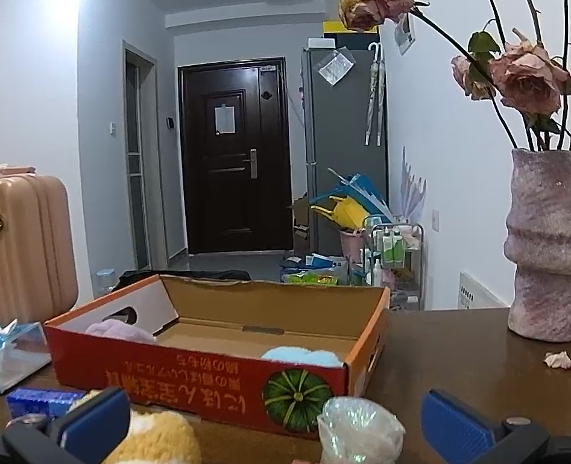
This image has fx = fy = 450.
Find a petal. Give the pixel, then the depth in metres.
560,360, 0.42 m
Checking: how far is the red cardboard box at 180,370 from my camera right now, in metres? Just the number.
0.36
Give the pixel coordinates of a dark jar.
Not in view.
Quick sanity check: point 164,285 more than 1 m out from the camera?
No.
